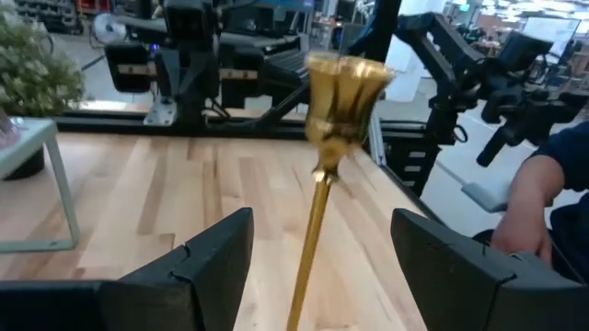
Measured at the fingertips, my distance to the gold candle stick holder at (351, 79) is 5.0 centimetres.
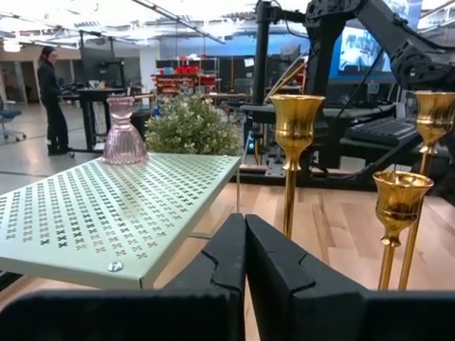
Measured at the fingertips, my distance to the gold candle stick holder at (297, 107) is 9.5 centimetres.
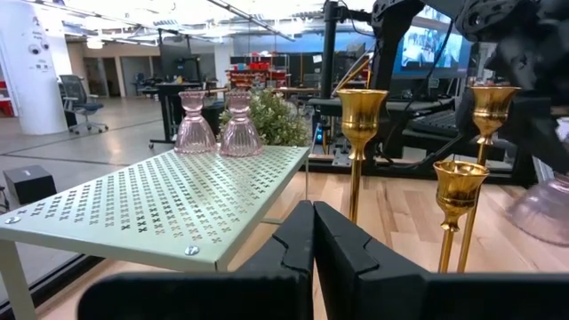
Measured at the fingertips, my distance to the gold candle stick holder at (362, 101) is 9.5 centimetres.
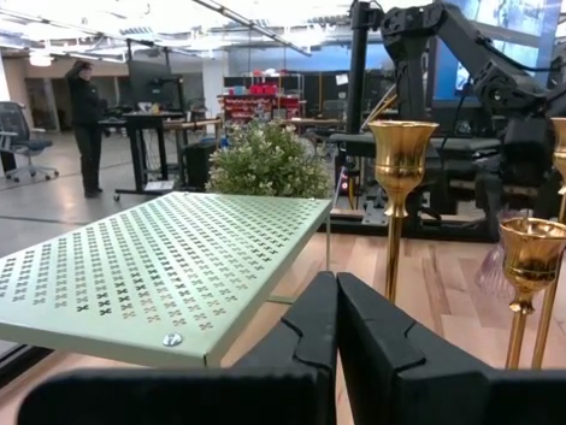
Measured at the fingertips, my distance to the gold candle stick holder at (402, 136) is 9.1 centimetres.
